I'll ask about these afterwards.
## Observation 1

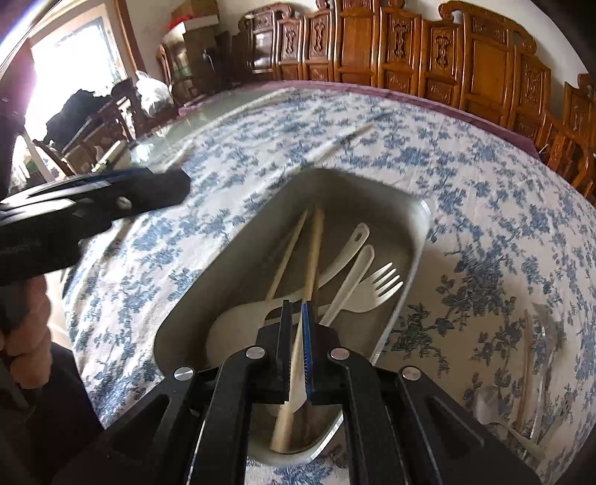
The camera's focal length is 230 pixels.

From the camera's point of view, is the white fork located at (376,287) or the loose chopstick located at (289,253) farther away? Comparing how far the loose chopstick located at (289,253) and the white fork located at (376,287) are from the camera, the farther is the loose chopstick.
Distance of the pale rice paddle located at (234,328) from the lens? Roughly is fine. Seen from the camera, the pale rice paddle located at (234,328) lies at a depth of 15 cm.
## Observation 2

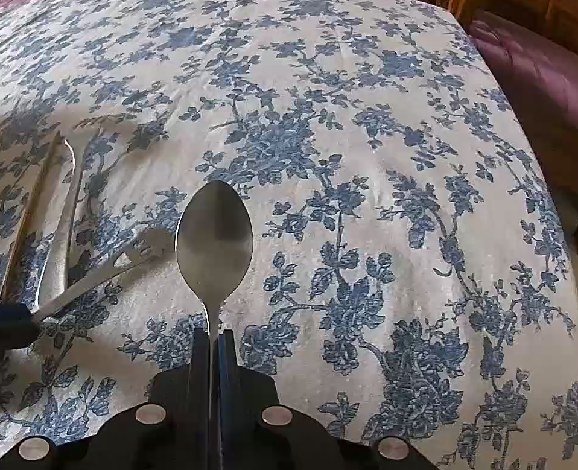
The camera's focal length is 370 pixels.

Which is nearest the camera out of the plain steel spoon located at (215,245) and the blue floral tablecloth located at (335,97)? The nearer to the camera, of the plain steel spoon located at (215,245) and the blue floral tablecloth located at (335,97), is the plain steel spoon.
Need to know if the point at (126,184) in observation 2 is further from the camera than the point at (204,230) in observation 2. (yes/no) yes
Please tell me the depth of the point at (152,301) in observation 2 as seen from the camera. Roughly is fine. Measured from the camera, the point at (152,301) in observation 2 is 18 cm away.
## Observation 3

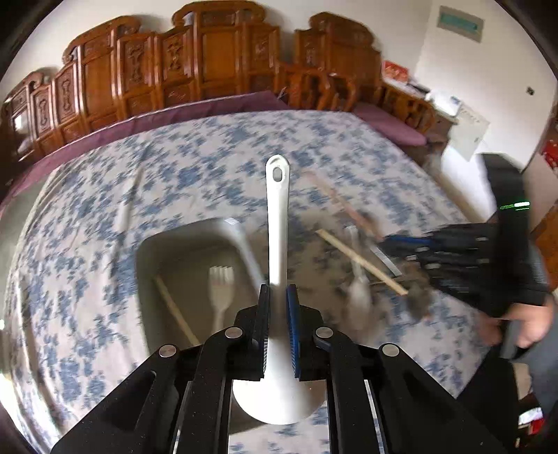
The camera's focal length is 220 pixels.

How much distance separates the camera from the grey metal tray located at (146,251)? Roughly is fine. The grey metal tray located at (146,251) is at a depth of 20 cm.
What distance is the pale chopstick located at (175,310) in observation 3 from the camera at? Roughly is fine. The distance from the camera to the pale chopstick located at (175,310) in observation 3 is 21 cm.
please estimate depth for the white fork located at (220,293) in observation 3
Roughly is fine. From where the picture was taken, the white fork located at (220,293) in observation 3 is about 22 cm away.
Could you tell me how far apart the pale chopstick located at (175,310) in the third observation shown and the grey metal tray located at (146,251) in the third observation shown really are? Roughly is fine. The distance from the pale chopstick located at (175,310) in the third observation shown to the grey metal tray located at (146,251) in the third observation shown is 7 cm.
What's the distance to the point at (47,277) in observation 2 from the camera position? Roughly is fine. Seen from the camera, the point at (47,277) in observation 2 lies at a depth of 17 cm.
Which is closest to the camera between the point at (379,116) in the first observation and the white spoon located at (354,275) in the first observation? Between the point at (379,116) in the first observation and the white spoon located at (354,275) in the first observation, the one that comes first in depth is the white spoon located at (354,275) in the first observation.
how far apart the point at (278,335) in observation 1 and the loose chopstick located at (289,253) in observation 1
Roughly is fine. Measured in 3D, the distance from the point at (278,335) in observation 1 to the loose chopstick located at (289,253) in observation 1 is 11 cm.
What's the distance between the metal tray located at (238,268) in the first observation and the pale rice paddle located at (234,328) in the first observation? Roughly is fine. The metal tray located at (238,268) in the first observation and the pale rice paddle located at (234,328) in the first observation sit about 5 cm from each other.
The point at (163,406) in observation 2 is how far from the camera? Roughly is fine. As far as I can tell, the point at (163,406) in observation 2 is 8 cm from the camera.
